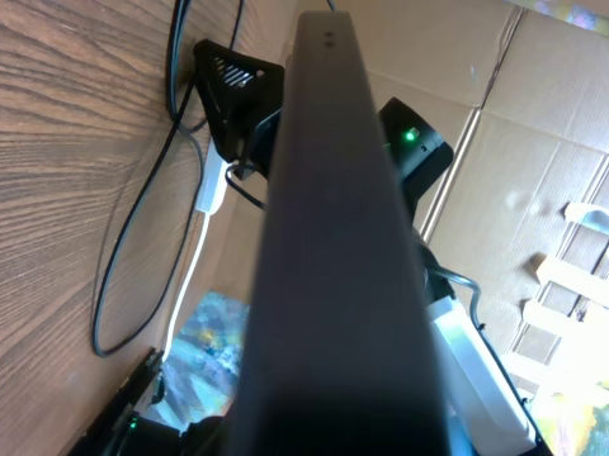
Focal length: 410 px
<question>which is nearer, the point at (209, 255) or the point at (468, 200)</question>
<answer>point at (209, 255)</answer>
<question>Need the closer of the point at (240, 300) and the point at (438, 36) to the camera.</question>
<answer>point at (438, 36)</answer>
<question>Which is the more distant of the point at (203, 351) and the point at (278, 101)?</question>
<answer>point at (203, 351)</answer>
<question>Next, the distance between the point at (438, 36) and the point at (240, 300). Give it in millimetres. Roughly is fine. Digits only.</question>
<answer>745</answer>
